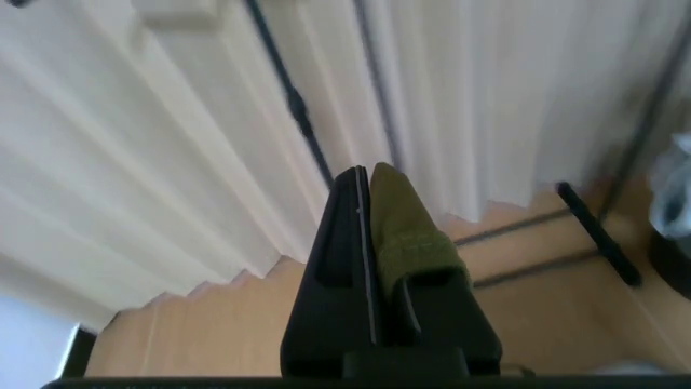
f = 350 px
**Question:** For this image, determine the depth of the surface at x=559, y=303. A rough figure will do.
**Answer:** 1.09 metres

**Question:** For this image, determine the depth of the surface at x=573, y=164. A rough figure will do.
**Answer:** 1.22 metres

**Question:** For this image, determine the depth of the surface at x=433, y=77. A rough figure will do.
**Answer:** 0.89 metres

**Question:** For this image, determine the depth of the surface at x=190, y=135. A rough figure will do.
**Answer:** 0.89 metres

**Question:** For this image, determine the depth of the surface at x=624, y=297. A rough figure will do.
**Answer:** 1.04 metres

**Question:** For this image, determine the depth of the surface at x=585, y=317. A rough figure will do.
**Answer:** 1.04 metres

